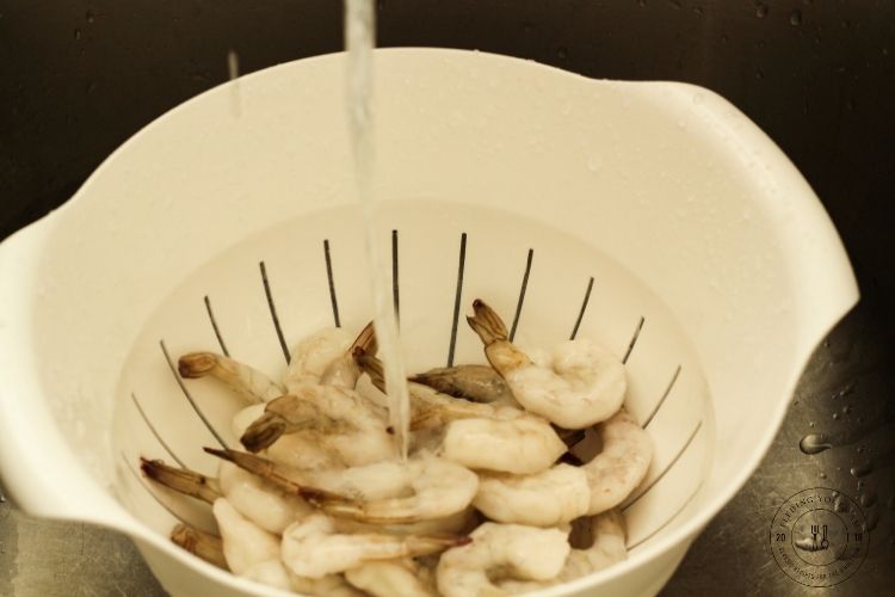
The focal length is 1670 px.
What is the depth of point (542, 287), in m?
0.581
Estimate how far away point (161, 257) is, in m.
0.535
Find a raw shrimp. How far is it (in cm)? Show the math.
Location: (372, 486)
Endpoints: (205, 450), (473, 496)
Apparent span = √((473 − 205)² + (496 − 450)²) = 272 px
True span ≈ 8.0 cm
Depth = focal length × true span / apparent span = 1670 × 8.0 / 272 = 49.1 cm
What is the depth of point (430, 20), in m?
0.660
